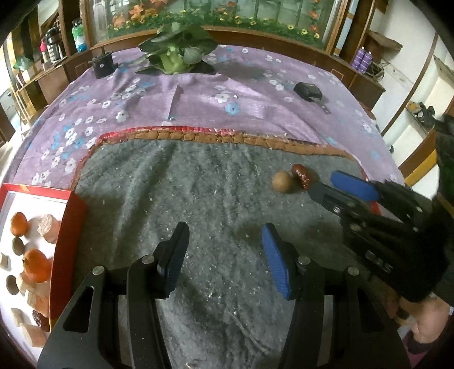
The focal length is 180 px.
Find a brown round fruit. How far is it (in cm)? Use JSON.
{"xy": [283, 181], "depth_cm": 16.3}
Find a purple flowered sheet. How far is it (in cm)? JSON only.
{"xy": [249, 95], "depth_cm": 24.9}
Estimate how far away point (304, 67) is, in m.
0.417
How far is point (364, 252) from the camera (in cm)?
7.2
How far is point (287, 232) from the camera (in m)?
0.156
